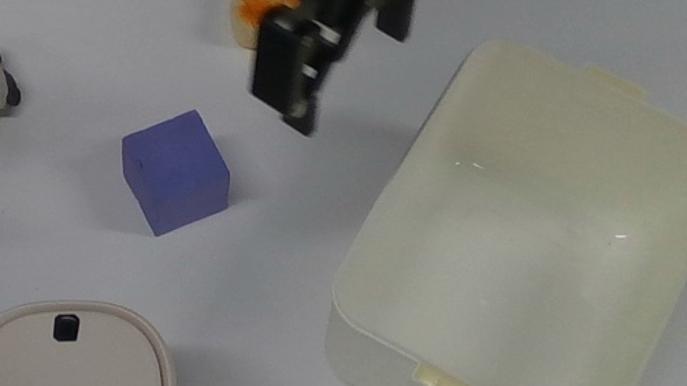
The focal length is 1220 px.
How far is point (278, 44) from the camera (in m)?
0.615
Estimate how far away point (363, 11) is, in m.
0.631
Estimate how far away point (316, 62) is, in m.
0.648
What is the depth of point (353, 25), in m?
0.640
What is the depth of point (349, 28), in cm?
63.7
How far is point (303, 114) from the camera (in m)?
0.683
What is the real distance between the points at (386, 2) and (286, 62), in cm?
12.8
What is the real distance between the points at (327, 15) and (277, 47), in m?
0.031
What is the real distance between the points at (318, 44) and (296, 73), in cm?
2.8
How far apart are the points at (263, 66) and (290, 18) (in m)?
0.035
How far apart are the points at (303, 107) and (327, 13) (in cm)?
7.1
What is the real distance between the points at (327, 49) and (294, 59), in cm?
3.3
